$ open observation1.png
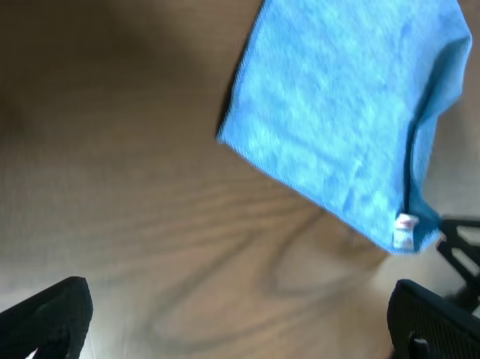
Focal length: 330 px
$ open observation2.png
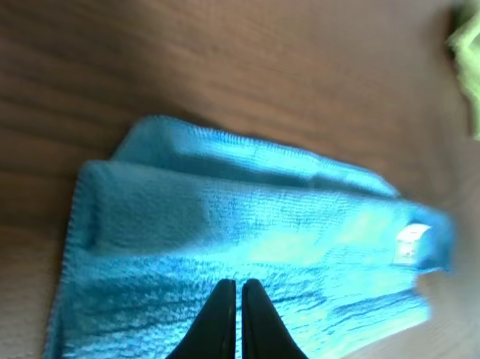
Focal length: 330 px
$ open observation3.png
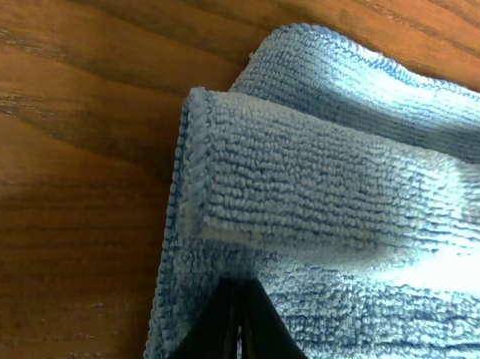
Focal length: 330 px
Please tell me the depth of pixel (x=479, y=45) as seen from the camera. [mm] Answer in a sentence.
The depth is 143 millimetres.

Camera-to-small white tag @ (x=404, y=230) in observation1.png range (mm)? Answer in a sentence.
I'd say 337 millimetres.

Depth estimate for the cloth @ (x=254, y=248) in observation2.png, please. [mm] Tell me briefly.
Estimated at 153 millimetres.

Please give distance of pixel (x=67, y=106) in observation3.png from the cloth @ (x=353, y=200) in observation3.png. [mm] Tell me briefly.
74 millimetres

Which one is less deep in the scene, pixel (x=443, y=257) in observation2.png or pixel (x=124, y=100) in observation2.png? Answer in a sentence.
I'd say pixel (x=124, y=100) in observation2.png.

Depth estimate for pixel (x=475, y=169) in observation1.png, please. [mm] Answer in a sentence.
I'd say 478 millimetres.

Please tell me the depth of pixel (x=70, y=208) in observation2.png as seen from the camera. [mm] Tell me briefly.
Around 126 millimetres.

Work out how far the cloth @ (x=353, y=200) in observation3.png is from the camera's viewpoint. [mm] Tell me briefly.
Maybe 83 millimetres.

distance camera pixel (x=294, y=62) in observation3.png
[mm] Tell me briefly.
Estimated at 95 millimetres.

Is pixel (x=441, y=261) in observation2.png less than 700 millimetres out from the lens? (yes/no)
yes

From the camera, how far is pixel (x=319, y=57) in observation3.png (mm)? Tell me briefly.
Somewhere near 98 millimetres.

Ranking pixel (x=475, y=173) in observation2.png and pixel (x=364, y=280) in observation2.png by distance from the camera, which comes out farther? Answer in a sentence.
Pixel (x=475, y=173) in observation2.png is farther.

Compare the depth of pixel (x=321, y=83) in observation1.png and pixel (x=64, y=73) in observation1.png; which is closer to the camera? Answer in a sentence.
Pixel (x=64, y=73) in observation1.png sits closer.

